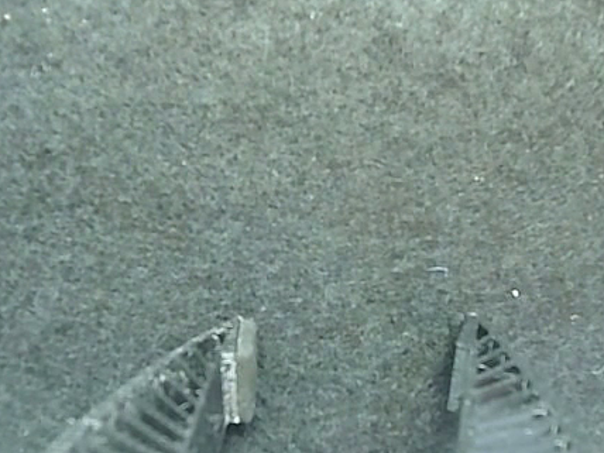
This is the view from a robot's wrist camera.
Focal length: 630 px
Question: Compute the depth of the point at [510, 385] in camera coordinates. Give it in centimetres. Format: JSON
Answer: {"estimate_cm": 11.2}

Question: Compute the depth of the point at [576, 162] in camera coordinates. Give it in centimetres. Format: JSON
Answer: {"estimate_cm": 11.7}

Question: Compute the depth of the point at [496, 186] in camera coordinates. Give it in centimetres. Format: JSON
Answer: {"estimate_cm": 11.6}

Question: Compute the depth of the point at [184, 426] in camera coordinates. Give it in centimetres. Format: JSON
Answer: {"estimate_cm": 10.4}

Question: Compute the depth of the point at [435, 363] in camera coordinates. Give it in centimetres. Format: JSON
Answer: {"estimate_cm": 11.6}

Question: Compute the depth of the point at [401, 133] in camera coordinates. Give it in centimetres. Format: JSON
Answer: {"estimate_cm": 11.5}

